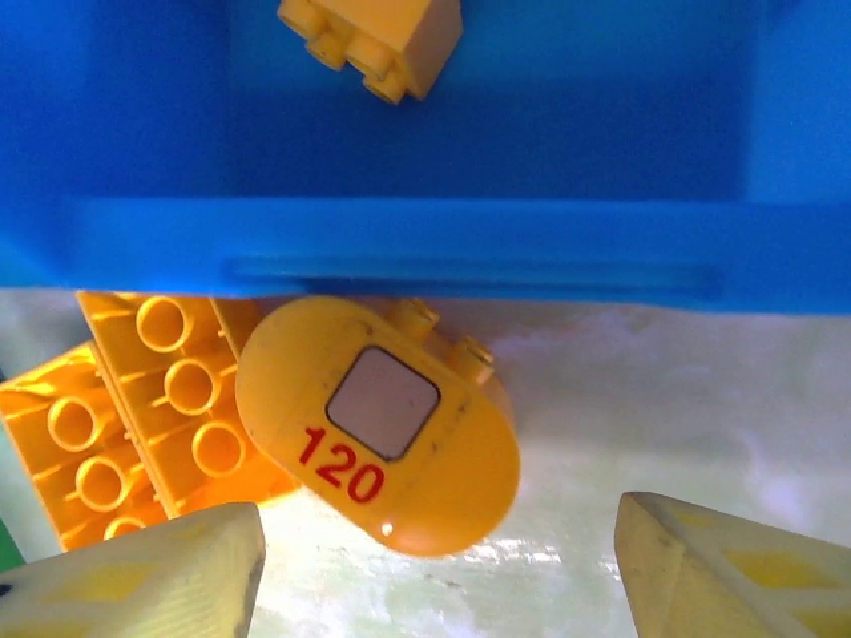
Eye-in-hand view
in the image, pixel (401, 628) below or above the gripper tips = Below.
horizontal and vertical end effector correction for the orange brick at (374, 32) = Left by 0 inches, up by 3 inches.
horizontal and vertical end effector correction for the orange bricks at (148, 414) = Left by 3 inches, up by 0 inches.
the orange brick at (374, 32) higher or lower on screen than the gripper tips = Higher.
